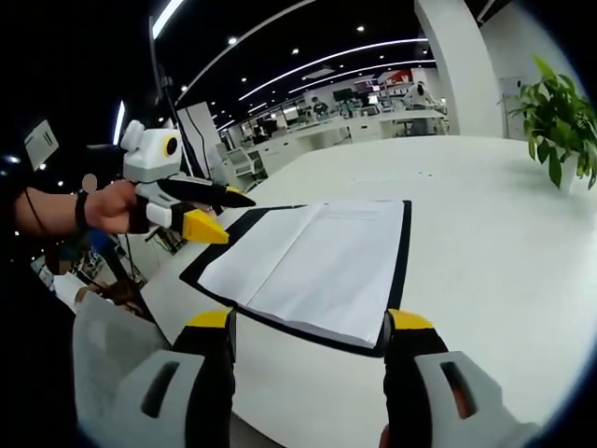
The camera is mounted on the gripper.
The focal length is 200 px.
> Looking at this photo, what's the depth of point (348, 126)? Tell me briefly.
Roughly 2.16 meters.
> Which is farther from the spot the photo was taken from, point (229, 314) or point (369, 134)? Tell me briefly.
I think point (369, 134).
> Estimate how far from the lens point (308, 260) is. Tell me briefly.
Estimated at 0.31 meters.
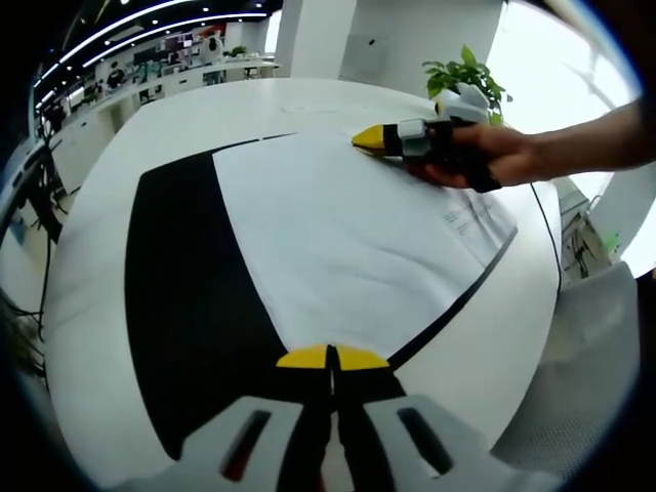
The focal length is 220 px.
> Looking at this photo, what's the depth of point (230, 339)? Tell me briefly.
Roughly 0.11 meters.
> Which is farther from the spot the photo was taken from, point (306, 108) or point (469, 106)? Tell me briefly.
I think point (306, 108).
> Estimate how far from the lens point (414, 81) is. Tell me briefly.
Estimated at 1.98 meters.
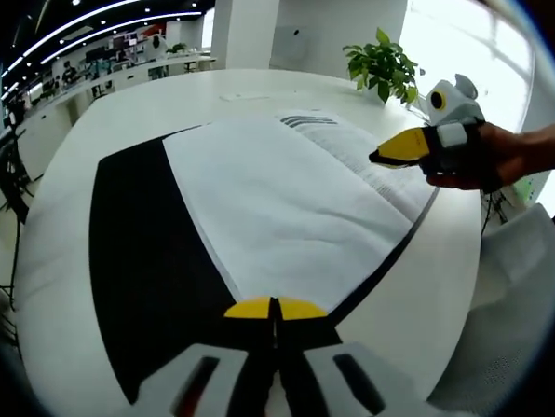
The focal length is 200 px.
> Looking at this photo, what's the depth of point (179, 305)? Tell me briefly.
Roughly 0.11 meters.
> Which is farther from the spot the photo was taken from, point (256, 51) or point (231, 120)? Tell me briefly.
I think point (256, 51).
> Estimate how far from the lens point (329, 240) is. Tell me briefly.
Estimated at 0.16 meters.
